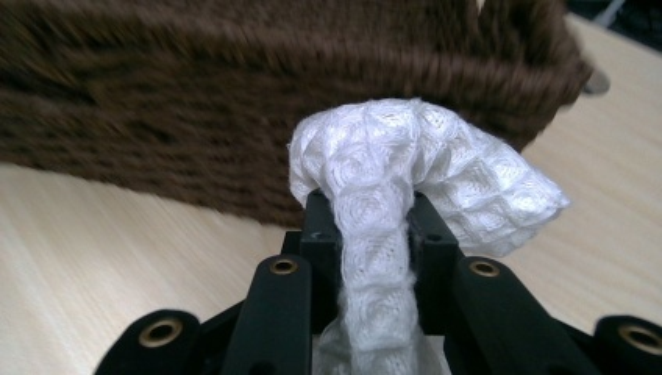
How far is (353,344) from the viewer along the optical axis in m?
0.070

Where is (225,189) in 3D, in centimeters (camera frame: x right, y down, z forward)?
(-5.3, 0.1, 17.1)

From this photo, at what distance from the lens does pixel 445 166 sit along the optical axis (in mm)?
85

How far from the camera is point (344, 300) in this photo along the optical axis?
0.245 ft

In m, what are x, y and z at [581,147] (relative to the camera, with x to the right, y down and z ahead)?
(0.179, -0.028, 0.241)

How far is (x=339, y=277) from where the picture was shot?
0.078 metres

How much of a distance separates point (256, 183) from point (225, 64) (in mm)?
69

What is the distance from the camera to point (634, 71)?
0.292 meters

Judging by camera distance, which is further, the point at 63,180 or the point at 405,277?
the point at 63,180

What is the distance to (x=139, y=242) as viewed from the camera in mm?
184

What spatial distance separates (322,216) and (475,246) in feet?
0.146

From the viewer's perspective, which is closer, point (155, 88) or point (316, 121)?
point (316, 121)

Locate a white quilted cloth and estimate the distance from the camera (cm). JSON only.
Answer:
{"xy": [437, 167], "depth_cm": 8.6}

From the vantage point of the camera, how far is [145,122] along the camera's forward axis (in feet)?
0.447

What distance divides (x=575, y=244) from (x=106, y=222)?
0.887ft

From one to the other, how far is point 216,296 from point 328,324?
11.1 centimetres

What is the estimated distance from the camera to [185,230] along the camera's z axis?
7.44 inches

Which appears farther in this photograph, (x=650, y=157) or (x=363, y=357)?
(x=650, y=157)
